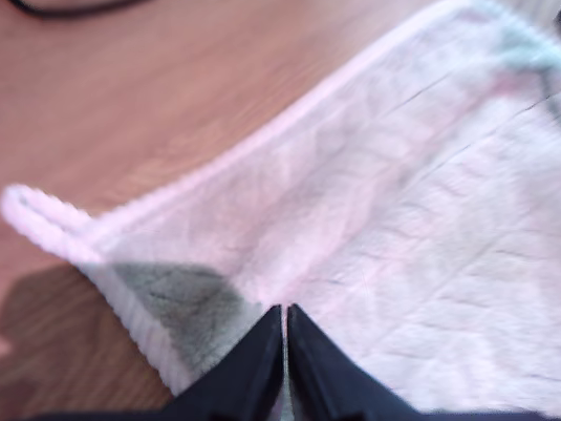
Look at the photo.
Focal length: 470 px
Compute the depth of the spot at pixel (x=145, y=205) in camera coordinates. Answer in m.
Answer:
0.206 m from the camera.
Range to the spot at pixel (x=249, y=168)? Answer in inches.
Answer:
That's 8.7 in.
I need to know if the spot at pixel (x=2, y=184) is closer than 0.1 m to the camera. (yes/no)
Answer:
No.
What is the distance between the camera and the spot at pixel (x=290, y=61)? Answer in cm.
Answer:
Maybe 25.6 cm.
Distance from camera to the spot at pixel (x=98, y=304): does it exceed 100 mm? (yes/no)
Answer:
Yes.
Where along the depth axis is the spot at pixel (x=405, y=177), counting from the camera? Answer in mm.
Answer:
231 mm.
